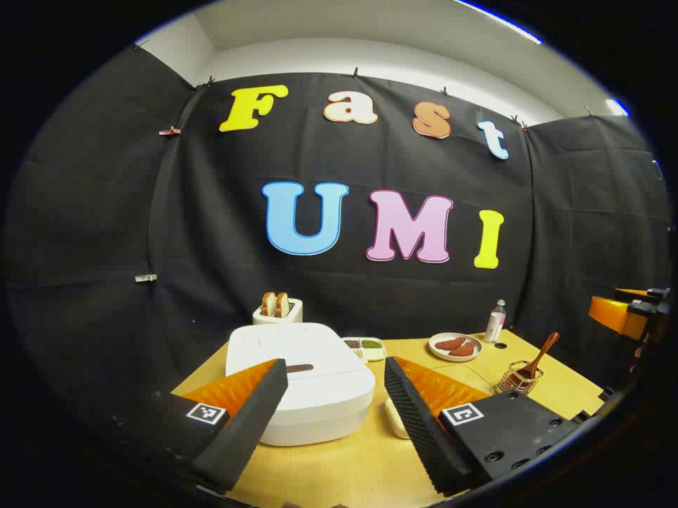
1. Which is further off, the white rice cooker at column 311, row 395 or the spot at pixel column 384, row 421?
The more distant is the spot at pixel column 384, row 421.
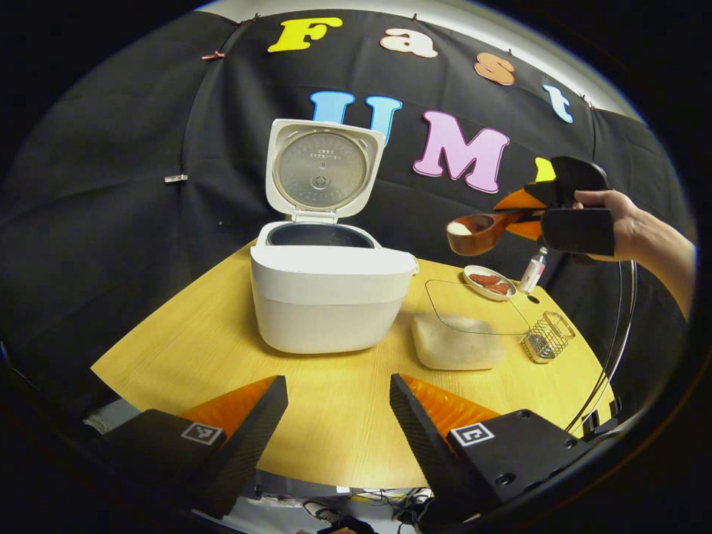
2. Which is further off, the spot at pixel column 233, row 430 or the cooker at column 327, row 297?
The more distant is the cooker at column 327, row 297.
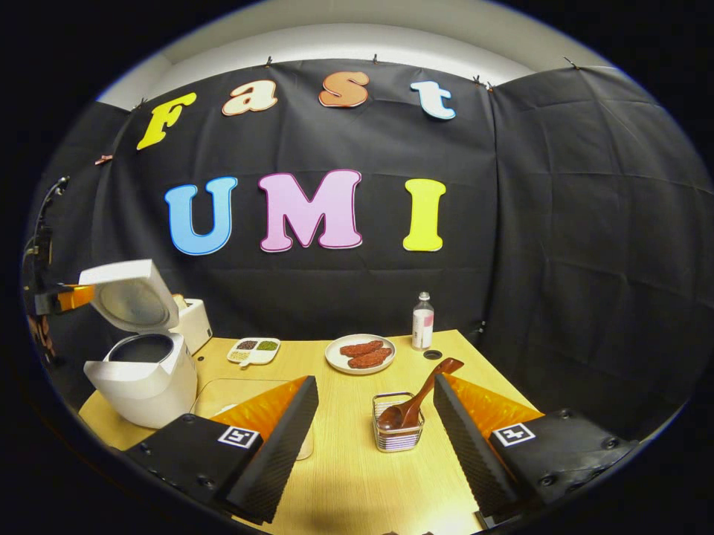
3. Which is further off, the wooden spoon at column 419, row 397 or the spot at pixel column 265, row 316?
The more distant is the spot at pixel column 265, row 316.
